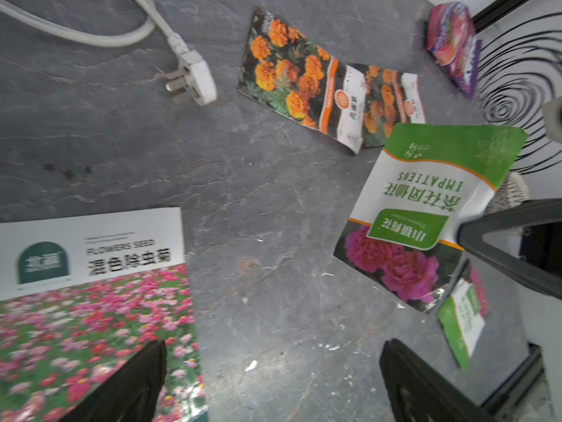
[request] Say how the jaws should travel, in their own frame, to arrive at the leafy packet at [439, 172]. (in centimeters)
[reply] Right 13.8 centimeters / up 2.9 centimeters / forward 12.5 centimeters
